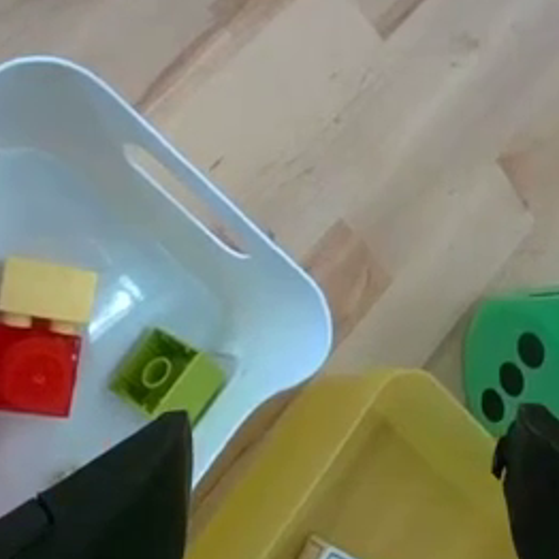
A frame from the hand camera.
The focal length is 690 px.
Question: will need to grip the yellow block at 48,291, how wide is it
(Unit: cm)
Answer: 2.0 centimetres

Question: Quick question, how long is the yellow block at 48,291 (cm)?
Answer: 3.1 centimetres

Question: Give me the range from the camera to the yellow block at 48,291. (Unit: cm)
Answer: 24.3 centimetres

